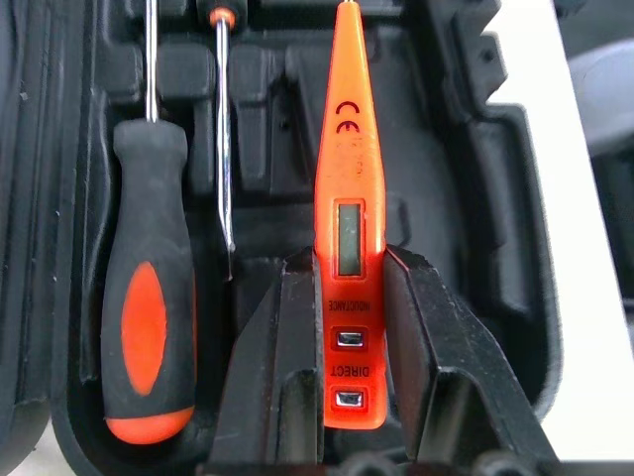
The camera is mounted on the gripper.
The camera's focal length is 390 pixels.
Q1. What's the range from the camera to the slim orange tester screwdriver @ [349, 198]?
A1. 9.1 centimetres

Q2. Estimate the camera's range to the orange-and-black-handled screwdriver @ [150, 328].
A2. 10.0 centimetres

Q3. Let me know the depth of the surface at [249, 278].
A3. 12.0 centimetres

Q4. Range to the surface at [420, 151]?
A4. 14.4 centimetres

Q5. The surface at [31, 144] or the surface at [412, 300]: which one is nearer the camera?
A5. the surface at [412, 300]

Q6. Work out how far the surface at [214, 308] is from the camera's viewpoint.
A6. 11.8 centimetres

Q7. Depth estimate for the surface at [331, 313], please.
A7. 9.0 centimetres

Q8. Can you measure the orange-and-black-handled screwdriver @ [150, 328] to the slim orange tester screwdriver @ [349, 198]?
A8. 6.1 centimetres

